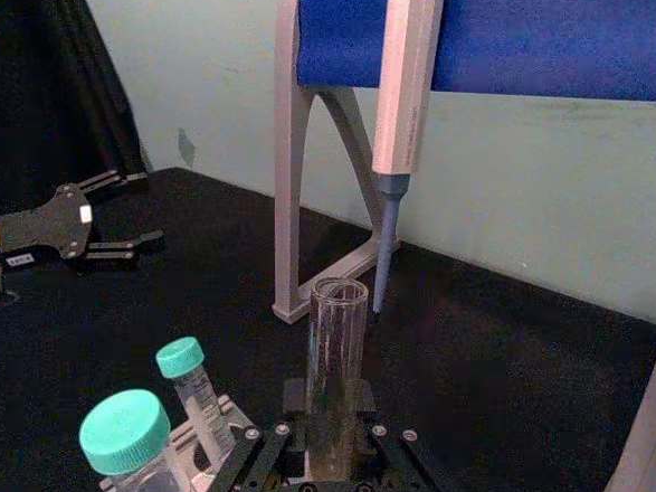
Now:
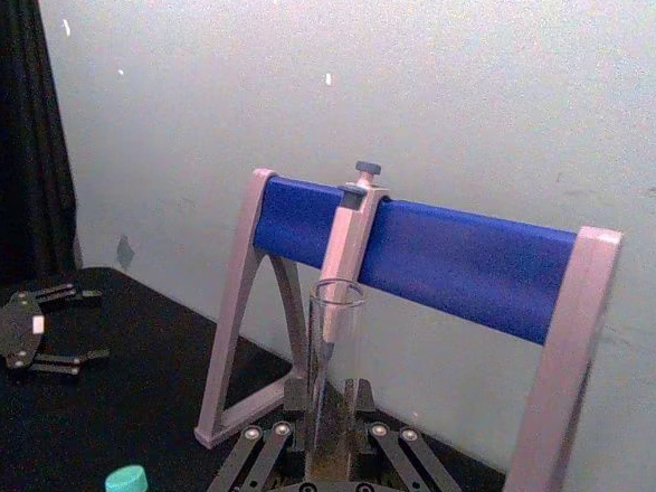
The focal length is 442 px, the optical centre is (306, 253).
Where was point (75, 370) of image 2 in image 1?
[129, 254]
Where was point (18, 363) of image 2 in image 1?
[71, 254]
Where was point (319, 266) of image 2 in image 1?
[377, 86]
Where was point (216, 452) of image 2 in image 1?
[296, 328]
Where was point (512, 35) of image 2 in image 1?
out of view
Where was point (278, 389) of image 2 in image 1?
[357, 257]
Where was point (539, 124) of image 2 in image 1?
out of view
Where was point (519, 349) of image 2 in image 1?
out of view
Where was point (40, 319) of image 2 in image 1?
[87, 208]
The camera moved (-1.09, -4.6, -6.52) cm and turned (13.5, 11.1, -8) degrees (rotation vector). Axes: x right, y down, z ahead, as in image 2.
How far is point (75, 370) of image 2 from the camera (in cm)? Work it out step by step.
In image 1: (129, 254)
Lens distortion: small
Corrected for the turn = (129, 254) rotated by (-13.5, -11.1, 8) degrees = (8, 331)
Disparity in x = 8 − 75 = -67 px
Pixels from centre = 8 − 306 = -298 px
Depth = (focal length × move right − pixels from centre × move ahead) ÷ disparity = (442 × (-1.09) − (-298) × (-6.52)) ÷ (-67) = (-481.78 − 1942.96) ÷ (-67) = -2424.74 ÷ (-67) = 36.2 cm
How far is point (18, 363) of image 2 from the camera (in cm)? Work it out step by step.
In image 1: (71, 254)
Lens distortion: small
Corrected for the turn = (71, 254) rotated by (-13.5, -11.1, 8) degrees = (-65, 322)
Disparity in x = -65 − 18 = -83 px
Pixels from centre = -65 − 306 = -371 px
Depth = (focal length × move right − pixels from centre × move ahead) ÷ disparity = (442 × (-1.09) − (-371) × (-6.52)) ÷ (-83) = (-481.78 − 2418.92) ÷ (-83) = -2900.7 ÷ (-83) = 34.9 cm
